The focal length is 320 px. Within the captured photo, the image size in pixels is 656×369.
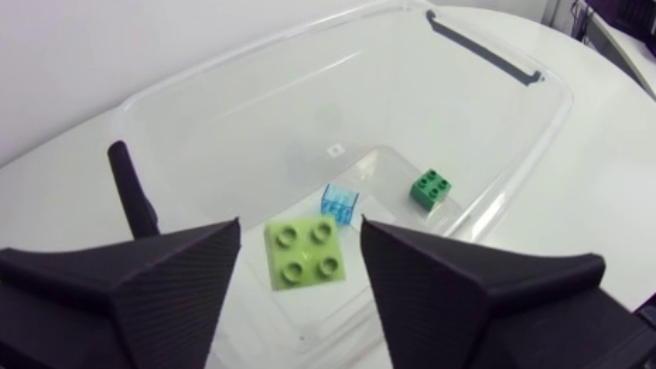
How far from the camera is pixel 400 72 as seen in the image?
12.21 inches

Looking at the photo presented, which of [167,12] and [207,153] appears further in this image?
[167,12]

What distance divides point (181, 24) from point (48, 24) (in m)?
0.21

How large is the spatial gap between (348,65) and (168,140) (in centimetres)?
16.2

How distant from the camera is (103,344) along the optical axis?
1.45 inches

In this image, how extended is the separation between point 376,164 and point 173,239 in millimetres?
313

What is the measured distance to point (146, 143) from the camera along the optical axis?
18.1cm

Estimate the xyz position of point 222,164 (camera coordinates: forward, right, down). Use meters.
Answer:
(0.243, -0.083, -0.015)

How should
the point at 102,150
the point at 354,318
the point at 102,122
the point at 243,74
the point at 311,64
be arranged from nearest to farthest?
the point at 243,74, the point at 311,64, the point at 354,318, the point at 102,150, the point at 102,122

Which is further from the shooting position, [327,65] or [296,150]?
[296,150]

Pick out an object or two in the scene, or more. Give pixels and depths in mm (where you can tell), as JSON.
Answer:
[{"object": "lime green brick", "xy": [310, 252]}, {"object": "blue brick", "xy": [341, 205], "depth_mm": 304}]

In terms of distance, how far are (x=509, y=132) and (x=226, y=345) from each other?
12.27 inches

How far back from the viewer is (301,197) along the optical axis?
33.9cm

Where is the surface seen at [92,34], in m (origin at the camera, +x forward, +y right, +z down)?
(0.331, -0.337, -0.206)

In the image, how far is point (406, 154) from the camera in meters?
0.38

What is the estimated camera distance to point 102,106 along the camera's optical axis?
42.3 centimetres

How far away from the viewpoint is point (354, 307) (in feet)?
0.90

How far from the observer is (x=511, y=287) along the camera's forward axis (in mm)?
44
